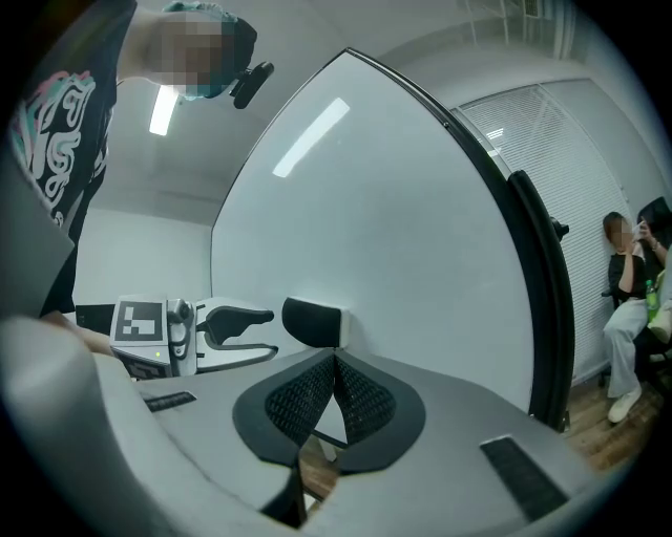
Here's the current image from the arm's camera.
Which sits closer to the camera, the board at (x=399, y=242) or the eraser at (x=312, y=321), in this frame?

board

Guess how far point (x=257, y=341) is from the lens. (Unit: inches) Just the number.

14.2

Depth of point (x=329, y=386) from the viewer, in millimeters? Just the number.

93

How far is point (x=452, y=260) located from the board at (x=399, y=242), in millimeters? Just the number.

54

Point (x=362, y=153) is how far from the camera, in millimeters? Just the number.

188

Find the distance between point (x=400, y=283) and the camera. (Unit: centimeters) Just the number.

15.5

